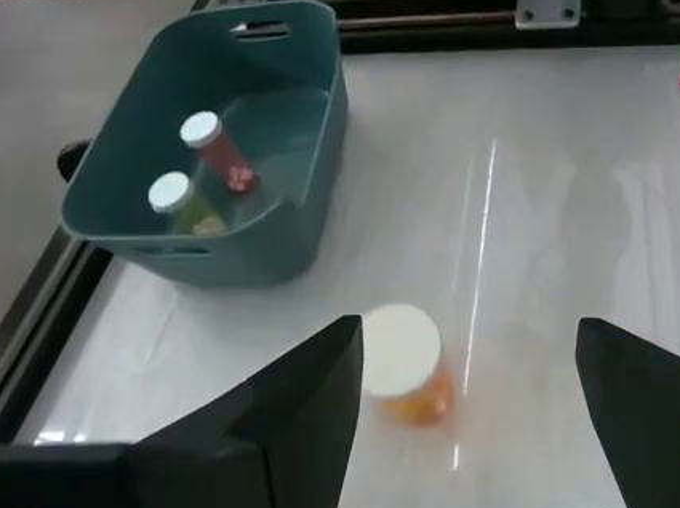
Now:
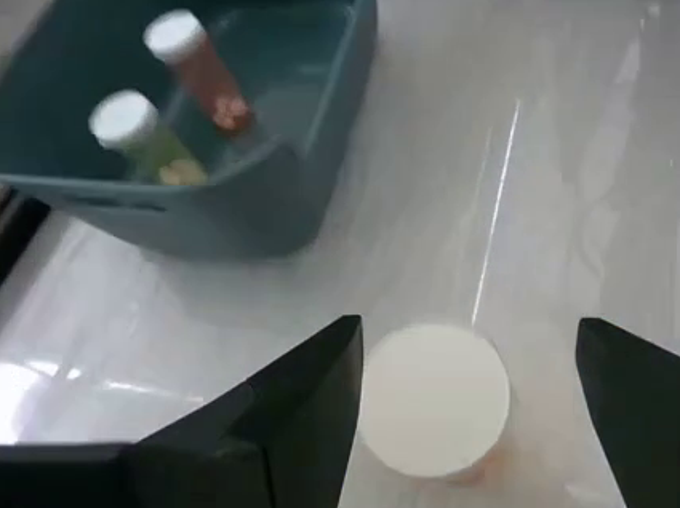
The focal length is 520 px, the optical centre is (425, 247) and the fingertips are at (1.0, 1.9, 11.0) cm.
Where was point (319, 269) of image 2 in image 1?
[314, 288]
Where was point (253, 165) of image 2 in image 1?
[264, 217]
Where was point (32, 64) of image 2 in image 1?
[102, 158]
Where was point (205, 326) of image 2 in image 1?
[231, 340]
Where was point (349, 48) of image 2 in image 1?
[328, 123]
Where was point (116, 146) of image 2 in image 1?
[166, 210]
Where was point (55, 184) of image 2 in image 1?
[122, 239]
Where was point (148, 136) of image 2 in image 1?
[186, 202]
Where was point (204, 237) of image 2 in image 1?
[229, 271]
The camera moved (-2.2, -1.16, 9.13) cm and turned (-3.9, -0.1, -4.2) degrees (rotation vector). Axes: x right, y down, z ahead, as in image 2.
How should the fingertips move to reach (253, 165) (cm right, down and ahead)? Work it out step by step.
Same point in image 1: (264, 217)
Lens distortion: small
Corrected for the turn = (264, 217) rotated by (3.9, 0.1, 4.2) degrees = (268, 170)
Parallax in x = 268 - 253 = 15 px
Pixels from centre = 268 - 425 = -157 px
Depth = (focal length · move right - pixels from centre · move ahead) / parallax = (520 · (-2.2) - (-157) · 9.13) / 15 = (-1144 - (-1433.41)) / 15 = 289.41 / 15 = 19.3 cm
Right of the camera = (x - centre x) · depth / focal length = (253 - 425) · 19.3 / 520 = -6.4 cm
Down from the camera = (y - centre y) · depth / focal length = (165 - 247) · 19.3 / 520 = -3.0 cm
Offset = (right, down, depth) - fingertips = (-6.4, -3.0, 19.3) - (1.0, 1.9, 11.0) = (-7.4, -4.9, 8.3) cm
Is that point where the fingertips would close? no
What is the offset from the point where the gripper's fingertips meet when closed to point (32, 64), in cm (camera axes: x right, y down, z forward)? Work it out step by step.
Same point in image 1: (102, 158)
Lens distortion: small
Corrected for the turn = (102, 158) rotated by (3.9, 0.1, 4.2) degrees = (107, 97)
Parallax in x = 107 - 32 = 75 px
Pixels from centre = 107 - 425 = -318 px
Depth = (focal length · move right - pixels from centre · move ahead) / parallax = (520 · (-2.2) - (-318) · 9.13) / 75 = (-1144 - (-2903.34)) / 75 = 1759.34 / 75 = 23.5 cm
Right of the camera ≈ -18.0 cm
Down from the camera ≈ -8.4 cm
Offset = (right, down, depth) - fingertips = (-18.0, -8.4, 23.5) - (1.0, 1.9, 11.0) = (-19.0, -10.3, 12.5) cm
Is that point where the fingertips would close? no
